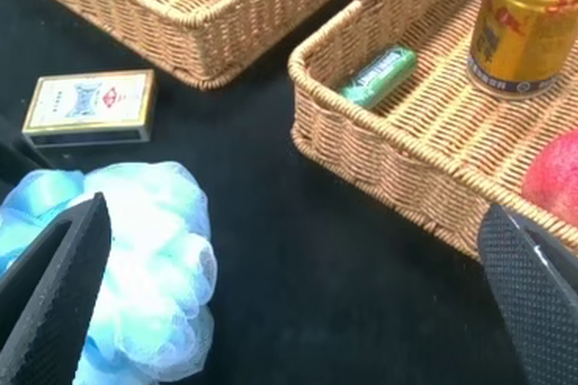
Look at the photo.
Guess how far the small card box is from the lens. 395 mm
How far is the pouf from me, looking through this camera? 235 mm
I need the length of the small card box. 100 mm
